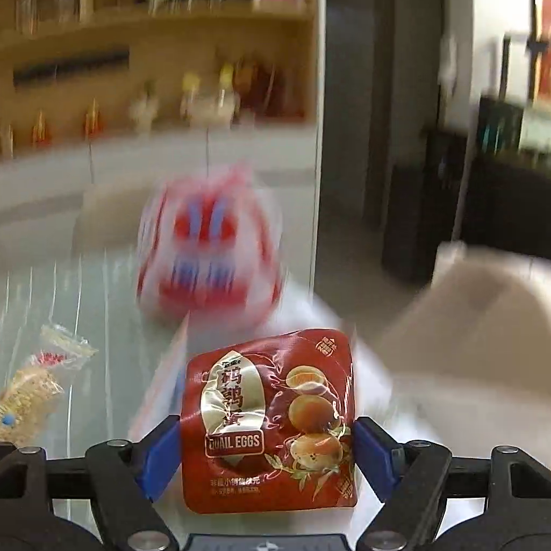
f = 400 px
Prompt: What's the minimum gripper opening that fits around the red quail egg pack? Give it in centimeters.
Response: 5.8 cm

Prompt: In the actual world, the white box located at (531, 315) is how far from the red quail egg pack located at (269, 420)? Give it in centimeters.
Response: 48.7 cm

Prompt: Out of the red quail egg pack and the white box, which is closer in?
Response: The red quail egg pack

